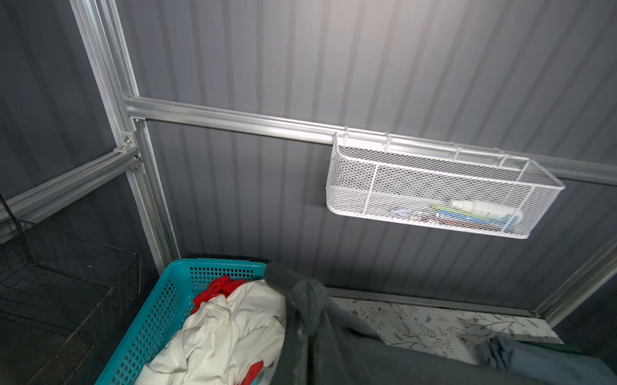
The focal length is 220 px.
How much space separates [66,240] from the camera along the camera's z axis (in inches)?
14.60

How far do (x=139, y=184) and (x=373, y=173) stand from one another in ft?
1.73

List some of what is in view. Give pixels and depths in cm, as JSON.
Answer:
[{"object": "red shirt", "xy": [217, 290], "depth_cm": 53.9}, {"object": "crumpled white shirt", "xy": [227, 333], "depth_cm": 46.6}]

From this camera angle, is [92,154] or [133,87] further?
[133,87]

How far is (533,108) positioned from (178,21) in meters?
0.68

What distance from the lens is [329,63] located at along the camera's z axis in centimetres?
39.8

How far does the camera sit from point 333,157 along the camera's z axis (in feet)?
1.36

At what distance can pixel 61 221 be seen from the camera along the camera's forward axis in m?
0.36

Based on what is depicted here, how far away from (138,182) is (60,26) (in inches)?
10.89

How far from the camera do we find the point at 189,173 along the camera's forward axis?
0.52m

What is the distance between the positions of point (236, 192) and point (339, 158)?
29.7cm

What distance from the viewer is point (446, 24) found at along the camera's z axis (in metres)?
0.36

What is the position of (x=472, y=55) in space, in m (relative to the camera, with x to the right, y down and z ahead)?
(0.290, -0.227, 0.382)

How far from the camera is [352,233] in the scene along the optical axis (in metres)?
0.59

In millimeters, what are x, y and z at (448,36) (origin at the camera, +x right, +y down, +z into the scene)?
(240, -252, 370)

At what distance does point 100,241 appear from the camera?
0.44 m

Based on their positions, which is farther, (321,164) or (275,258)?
(275,258)

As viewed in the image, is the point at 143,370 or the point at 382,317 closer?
the point at 143,370
